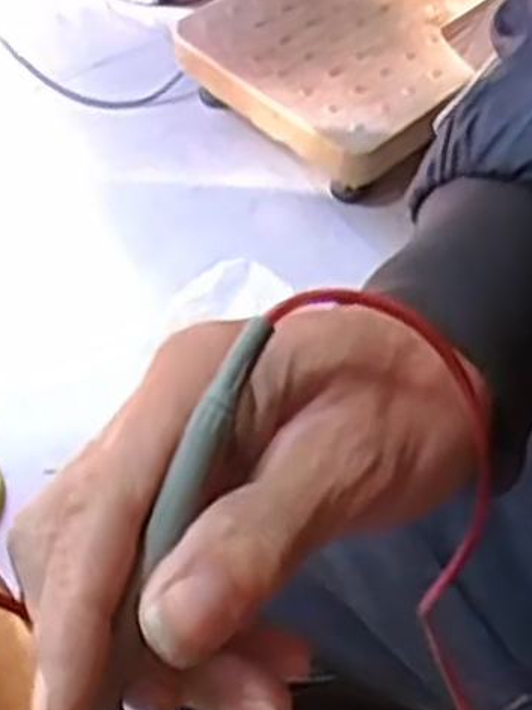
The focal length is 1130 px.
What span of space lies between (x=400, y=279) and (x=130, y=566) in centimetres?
11.9

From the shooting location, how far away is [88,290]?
1.291 metres

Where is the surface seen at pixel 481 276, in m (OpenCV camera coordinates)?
(0.063, -0.023, 0.326)

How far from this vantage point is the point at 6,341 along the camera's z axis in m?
1.254

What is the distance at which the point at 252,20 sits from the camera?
4.413ft

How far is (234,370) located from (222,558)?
42 millimetres

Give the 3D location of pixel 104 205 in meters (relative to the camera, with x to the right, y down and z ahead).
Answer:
(-0.182, -0.170, 1.333)

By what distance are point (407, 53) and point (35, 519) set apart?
1089mm

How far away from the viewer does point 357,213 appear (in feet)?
4.195

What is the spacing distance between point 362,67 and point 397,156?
11.7cm

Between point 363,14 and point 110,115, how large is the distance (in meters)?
0.328

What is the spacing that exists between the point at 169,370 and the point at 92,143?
1156mm

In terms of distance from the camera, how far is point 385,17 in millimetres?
1331

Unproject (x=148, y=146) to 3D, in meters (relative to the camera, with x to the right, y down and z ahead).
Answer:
(-0.136, -0.245, 1.372)

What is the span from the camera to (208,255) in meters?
1.318

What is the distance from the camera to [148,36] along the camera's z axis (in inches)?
57.69

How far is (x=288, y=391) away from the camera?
274mm

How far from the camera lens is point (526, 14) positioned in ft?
1.322
